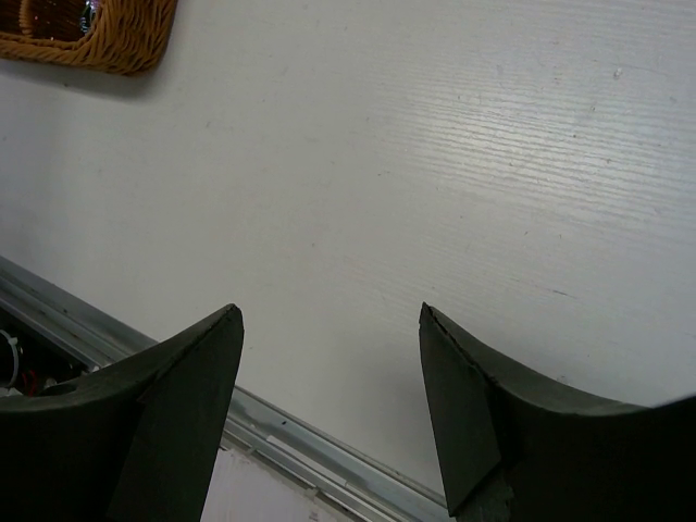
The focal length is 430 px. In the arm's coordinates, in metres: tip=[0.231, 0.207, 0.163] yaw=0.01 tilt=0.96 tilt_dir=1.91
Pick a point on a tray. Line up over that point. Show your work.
Tray: pixel (109, 44)
Going straight down, the gripper lands at: (433, 293)
Error right in the image ≈ -0.241 m
Error up in the image ≈ 0.190 m
Image right, in the arm's axes = (cos(yaw), sin(yaw)) = (cos(0.01), sin(0.01)) = (1.000, 0.010)
Image up, in the arm's axes = (-sin(yaw), cos(yaw)) = (-0.010, 1.000)
Move = error right * image right + error up * image up = -0.241 * (1.000, 0.010) + 0.190 * (-0.010, 1.000) = (-0.243, 0.188) m
Target = tip + move = (0.231, 0.207) + (-0.243, 0.188) = (-0.012, 0.395) m
Distance to move = sqrt((-0.243)^2 + 0.188^2) = 0.307 m
Lined up before moving (within 0.02 m)? 0.307 >= 0.02, so no
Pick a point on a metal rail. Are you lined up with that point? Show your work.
Metal rail: pixel (272, 429)
Going straight down, the gripper lands at: (433, 293)
Error right in the image ≈ -0.132 m
Error up in the image ≈ -0.115 m
Image right, in the arm's axes = (cos(yaw), sin(yaw)) = (cos(0.01), sin(0.01)) = (1.000, 0.010)
Image up, in the arm's axes = (-sin(yaw), cos(yaw)) = (-0.010, 1.000)
Move = error right * image right + error up * image up = -0.132 * (1.000, 0.010) + (-0.115) * (-0.010, 1.000) = (-0.131, -0.116) m
Target = tip + move = (0.231, 0.207) + (-0.131, -0.116) = (0.100, 0.091) m
Distance to move = sqrt((-0.131)^2 + (-0.116)^2) = 0.175 m
Lined up (within 0.02 m)? 0.175 >= 0.02, so no
